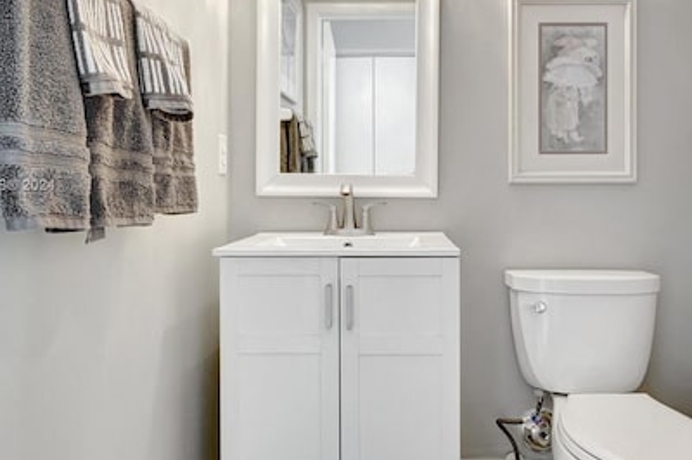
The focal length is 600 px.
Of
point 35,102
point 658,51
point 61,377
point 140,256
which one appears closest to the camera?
point 35,102

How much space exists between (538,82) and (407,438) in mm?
1184

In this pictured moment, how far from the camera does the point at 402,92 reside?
6.47 feet

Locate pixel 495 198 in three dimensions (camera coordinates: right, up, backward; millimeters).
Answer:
(499, 108, -1967)

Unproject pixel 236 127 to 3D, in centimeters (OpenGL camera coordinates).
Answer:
(-37, 35, -204)

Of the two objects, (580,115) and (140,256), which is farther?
(580,115)

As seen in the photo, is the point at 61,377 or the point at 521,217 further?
the point at 521,217

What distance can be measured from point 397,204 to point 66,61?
1.29 m

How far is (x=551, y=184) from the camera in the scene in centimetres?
195

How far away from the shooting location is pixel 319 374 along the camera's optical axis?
1.61m

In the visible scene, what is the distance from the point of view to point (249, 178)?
205 cm

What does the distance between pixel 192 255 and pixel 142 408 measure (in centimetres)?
46

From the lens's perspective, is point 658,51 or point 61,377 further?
point 658,51

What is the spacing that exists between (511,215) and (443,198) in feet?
0.76

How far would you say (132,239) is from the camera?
1.33 meters

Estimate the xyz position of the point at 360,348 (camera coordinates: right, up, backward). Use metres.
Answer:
(0.04, -0.31, -1.60)

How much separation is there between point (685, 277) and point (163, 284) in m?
1.62

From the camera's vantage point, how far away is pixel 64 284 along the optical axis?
107cm

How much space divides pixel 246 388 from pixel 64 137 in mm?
955

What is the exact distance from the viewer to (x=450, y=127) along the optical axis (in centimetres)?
197

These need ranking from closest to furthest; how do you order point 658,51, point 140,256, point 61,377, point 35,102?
point 35,102 < point 61,377 < point 140,256 < point 658,51

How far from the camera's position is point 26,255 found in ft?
3.16

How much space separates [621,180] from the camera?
6.29 feet
